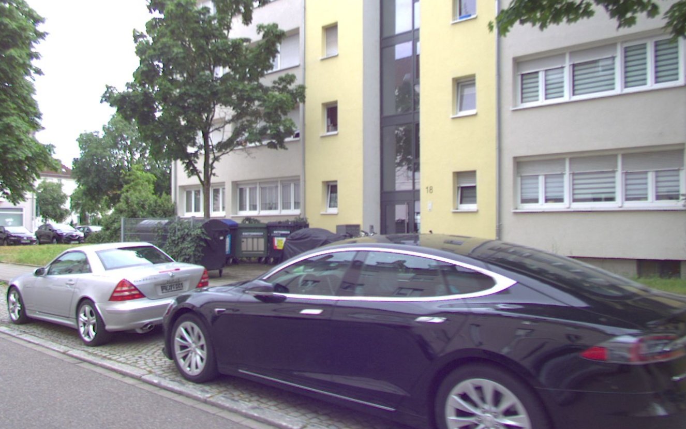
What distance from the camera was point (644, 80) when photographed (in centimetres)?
1352

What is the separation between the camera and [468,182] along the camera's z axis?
1588 cm

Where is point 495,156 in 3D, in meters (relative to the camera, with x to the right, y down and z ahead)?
(4.24, -1.61, 15.19)

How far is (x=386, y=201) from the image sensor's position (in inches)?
726

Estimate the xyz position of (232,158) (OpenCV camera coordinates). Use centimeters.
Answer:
(-467, -229, 2132)

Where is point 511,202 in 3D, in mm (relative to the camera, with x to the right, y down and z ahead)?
(4597, -331, 14960)

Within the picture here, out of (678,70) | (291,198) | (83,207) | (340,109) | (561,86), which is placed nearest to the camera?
(678,70)

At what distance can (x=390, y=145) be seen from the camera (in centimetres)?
1925

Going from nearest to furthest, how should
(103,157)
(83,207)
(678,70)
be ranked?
1. (678,70)
2. (103,157)
3. (83,207)

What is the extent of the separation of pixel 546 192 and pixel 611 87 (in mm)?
2966

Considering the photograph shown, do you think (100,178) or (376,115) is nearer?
(376,115)

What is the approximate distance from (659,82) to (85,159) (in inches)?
2046

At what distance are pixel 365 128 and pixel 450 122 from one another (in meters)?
3.15

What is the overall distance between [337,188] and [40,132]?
23047mm

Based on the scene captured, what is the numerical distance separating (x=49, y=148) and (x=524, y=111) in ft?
82.0

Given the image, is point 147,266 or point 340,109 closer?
point 147,266

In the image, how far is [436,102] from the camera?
16177 mm

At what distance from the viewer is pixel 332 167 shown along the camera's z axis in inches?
724

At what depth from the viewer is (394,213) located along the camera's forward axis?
63.8ft

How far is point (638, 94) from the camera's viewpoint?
13276mm

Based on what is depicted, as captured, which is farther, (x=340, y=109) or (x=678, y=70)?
(x=340, y=109)

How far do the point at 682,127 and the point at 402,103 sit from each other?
11579 mm

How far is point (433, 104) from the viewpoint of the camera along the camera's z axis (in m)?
16.2
